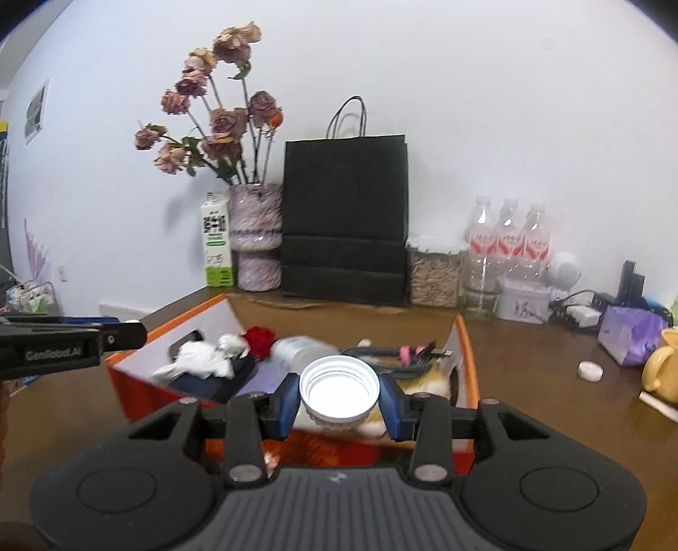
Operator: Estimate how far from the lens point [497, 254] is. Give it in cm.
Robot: 58.2
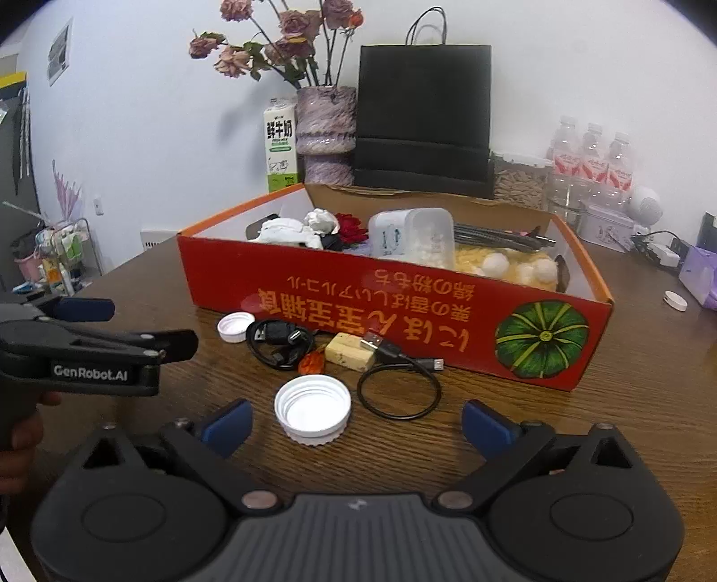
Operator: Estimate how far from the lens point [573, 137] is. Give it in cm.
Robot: 48.1
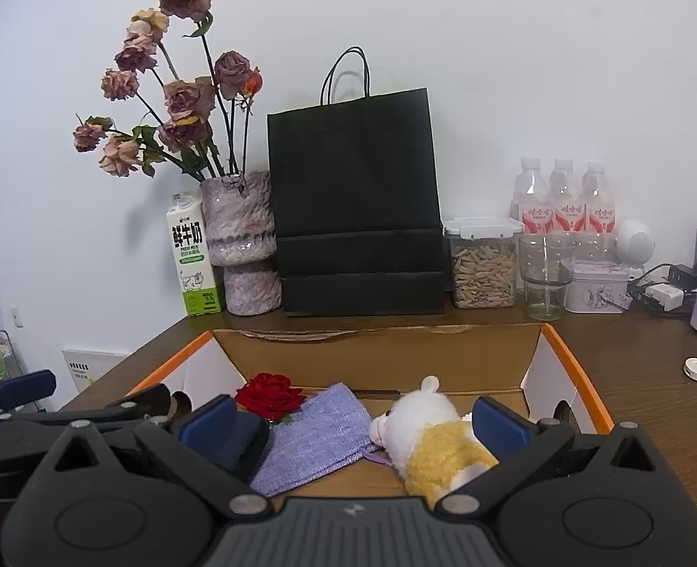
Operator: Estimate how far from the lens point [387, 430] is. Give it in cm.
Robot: 23.8
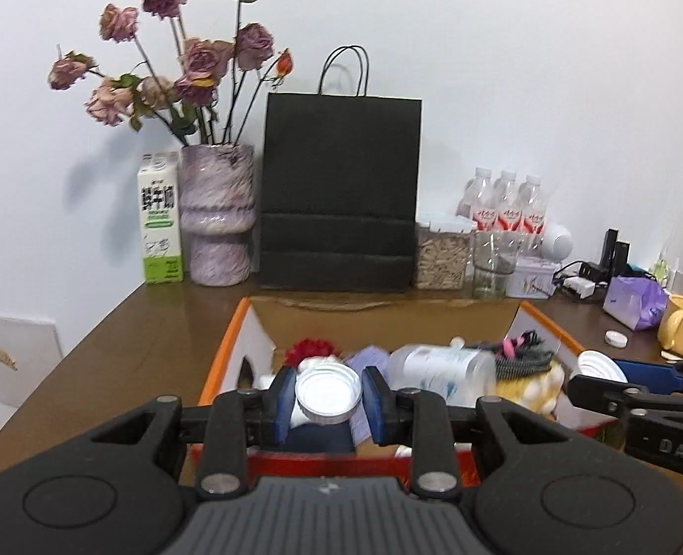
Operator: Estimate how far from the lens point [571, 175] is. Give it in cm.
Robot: 71.6
